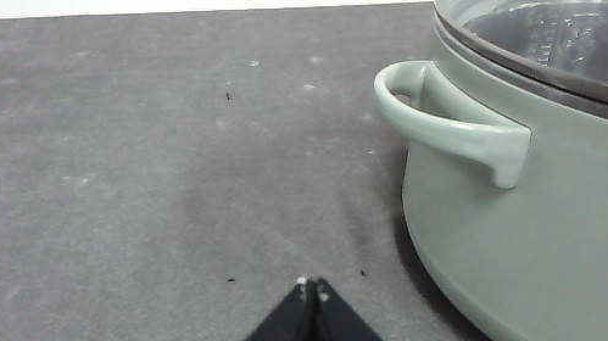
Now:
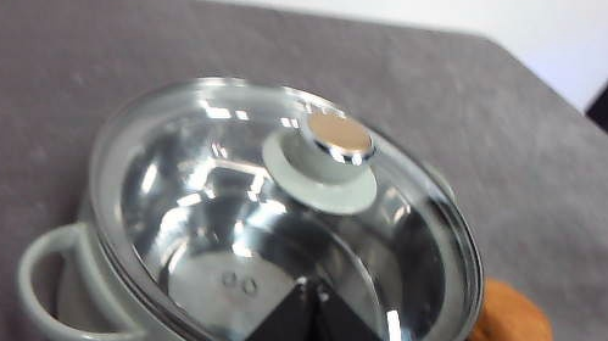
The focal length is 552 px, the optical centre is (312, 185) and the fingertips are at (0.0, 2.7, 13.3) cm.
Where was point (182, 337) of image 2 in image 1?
[595, 115]
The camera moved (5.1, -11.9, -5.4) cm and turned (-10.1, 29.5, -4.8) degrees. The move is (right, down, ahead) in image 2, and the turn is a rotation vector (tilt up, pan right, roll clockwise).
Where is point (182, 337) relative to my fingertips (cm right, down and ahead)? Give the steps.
Same point in image 1: (595, 115)
Lens distortion: small
Without the rotation = (595, 115) rotated by (10.1, -29.5, 4.8) degrees = (301, 36)
Disparity in y = 36 − 337 = -301 px
Pixels from centre = 36 − 185 = -149 px
Depth = (focal length × move down − pixels from centre × move ahead) ÷ disparity = (552 × (-11.9) − (-149) × (-5.4)) ÷ (-301) = (-6568.8 − 804.6) ÷ (-301) = -7373.4 ÷ (-301) = 24.5 cm
Right of the camera = (x − centre x) × depth ÷ focal length = (182 − 312) × 24.5 ÷ 552 = -5.8 cm
Down from the camera = (y − centre y) × depth ÷ focal length = (337 − 185) × 24.5 ÷ 552 = 6.7 cm
Offset = (right, down, depth) − fingertips = (-5.8, 6.7, 24.5) − (0.0, 2.7, 13.3) = (-5.8, 4.0, 11.2) cm
If I closed now, would that point be between the fingertips? no
